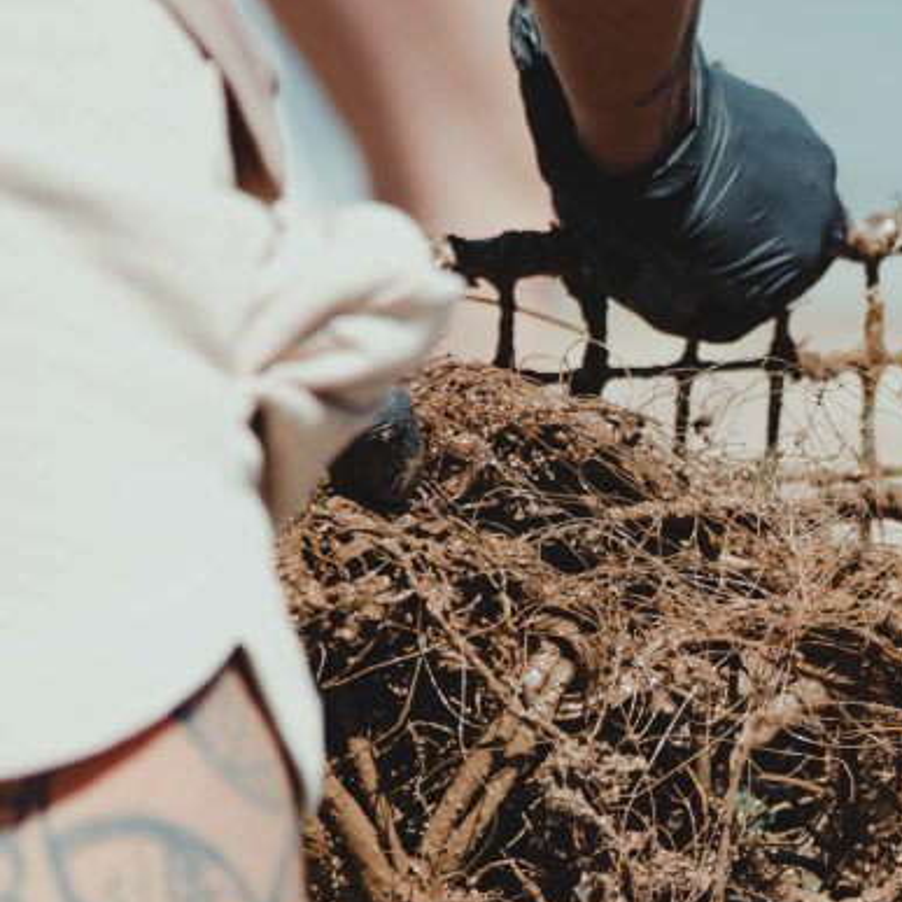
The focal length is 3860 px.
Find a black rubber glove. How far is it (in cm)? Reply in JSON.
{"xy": [693, 201], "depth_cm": 132.9}
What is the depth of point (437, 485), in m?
1.258
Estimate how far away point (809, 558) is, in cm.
126.9
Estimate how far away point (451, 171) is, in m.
1.854
